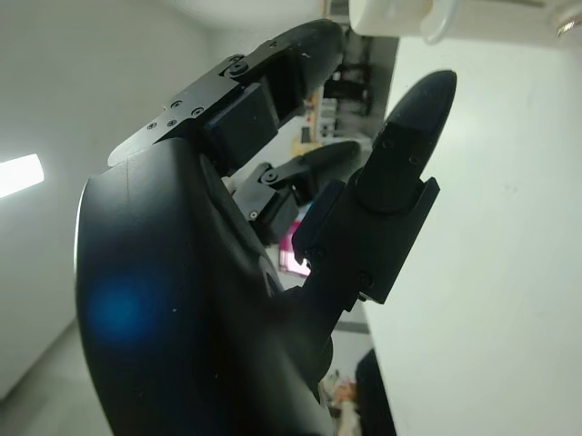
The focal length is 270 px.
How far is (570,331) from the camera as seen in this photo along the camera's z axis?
19.5 cm

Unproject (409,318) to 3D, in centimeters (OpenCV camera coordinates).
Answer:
(23.0, 19.6, 49.4)

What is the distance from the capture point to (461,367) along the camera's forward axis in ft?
1.092

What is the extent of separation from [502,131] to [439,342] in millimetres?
294

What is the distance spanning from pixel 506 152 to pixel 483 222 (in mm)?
79

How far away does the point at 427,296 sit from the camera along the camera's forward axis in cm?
42.4

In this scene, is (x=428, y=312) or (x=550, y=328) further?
(x=428, y=312)

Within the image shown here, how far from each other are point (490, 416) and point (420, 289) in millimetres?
194

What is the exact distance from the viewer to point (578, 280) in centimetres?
19.1

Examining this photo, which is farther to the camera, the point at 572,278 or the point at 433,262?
the point at 433,262

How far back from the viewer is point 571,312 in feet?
0.643

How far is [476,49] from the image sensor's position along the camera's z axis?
0.310 metres

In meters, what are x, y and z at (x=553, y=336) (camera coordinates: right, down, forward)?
(0.217, 0.101, 0.210)

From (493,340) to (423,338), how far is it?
0.173 meters

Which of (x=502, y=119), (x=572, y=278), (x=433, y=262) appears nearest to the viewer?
(x=572, y=278)

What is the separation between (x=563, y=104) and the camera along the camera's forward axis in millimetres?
203

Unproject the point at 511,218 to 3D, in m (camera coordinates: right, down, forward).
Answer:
(0.219, 0.007, 0.259)

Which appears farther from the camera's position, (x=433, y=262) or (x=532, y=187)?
(x=433, y=262)

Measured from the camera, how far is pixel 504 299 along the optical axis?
266mm

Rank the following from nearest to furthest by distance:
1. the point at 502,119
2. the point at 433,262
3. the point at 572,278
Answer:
1. the point at 572,278
2. the point at 502,119
3. the point at 433,262

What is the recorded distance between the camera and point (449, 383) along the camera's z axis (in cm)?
35.9

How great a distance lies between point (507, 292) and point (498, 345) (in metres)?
0.058

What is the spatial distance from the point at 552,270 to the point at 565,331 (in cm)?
4.7
